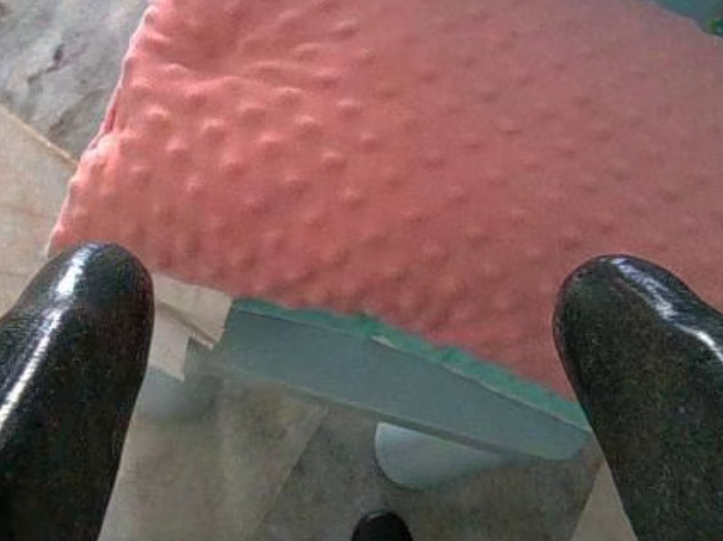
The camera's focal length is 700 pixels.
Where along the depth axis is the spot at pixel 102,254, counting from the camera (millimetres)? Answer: 94 millimetres.
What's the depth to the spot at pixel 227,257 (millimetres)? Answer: 319 millimetres.
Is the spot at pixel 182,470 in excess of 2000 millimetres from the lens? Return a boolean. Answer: False
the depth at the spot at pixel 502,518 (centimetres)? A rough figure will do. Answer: 77 centimetres.
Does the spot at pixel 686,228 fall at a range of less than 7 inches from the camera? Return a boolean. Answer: False
